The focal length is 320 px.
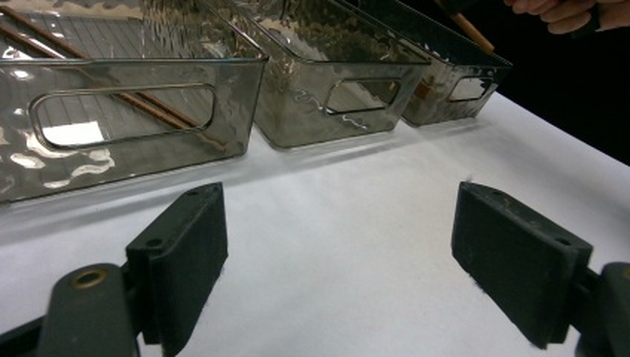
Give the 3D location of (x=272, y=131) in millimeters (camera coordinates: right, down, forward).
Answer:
(-33, -37, 255)

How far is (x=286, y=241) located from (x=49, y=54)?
9.89 inches

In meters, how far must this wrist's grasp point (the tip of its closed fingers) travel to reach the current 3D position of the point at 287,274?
0.08

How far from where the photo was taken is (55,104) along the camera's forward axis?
22.2 cm

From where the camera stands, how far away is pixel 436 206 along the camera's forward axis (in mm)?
265

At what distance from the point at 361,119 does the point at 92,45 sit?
0.858ft

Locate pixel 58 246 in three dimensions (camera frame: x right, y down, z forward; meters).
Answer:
(-0.123, 0.032, 0.153)

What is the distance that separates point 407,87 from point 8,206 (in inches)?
11.52

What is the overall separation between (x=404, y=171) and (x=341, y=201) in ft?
0.28

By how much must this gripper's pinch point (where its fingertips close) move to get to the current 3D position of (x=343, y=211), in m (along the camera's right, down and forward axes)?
(0.011, 0.016, 0.115)

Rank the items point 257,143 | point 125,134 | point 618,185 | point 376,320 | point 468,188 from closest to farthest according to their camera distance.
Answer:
1. point 468,188
2. point 376,320
3. point 125,134
4. point 257,143
5. point 618,185

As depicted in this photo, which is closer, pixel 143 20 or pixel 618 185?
pixel 143 20

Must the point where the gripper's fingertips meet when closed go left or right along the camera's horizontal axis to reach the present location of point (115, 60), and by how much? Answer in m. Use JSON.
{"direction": "left", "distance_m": 0.099}

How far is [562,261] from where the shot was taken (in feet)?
0.21

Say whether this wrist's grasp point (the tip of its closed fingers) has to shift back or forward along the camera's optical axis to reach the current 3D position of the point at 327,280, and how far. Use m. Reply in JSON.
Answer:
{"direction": "forward", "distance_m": 0.069}

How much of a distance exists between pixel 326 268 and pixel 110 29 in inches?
13.26

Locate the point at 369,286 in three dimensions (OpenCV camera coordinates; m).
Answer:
(0.032, 0.062, 0.187)

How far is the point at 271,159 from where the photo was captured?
0.25 m

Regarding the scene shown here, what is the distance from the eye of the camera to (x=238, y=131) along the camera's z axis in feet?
0.73

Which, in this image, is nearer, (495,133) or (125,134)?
(125,134)

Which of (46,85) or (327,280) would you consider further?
(327,280)

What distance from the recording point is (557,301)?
0.07 metres

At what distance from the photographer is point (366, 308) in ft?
0.58

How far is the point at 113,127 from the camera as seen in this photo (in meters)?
0.22

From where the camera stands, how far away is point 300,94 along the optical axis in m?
0.23

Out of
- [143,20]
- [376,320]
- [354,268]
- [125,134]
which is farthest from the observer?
[143,20]

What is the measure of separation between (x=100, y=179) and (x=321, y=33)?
33.8 cm
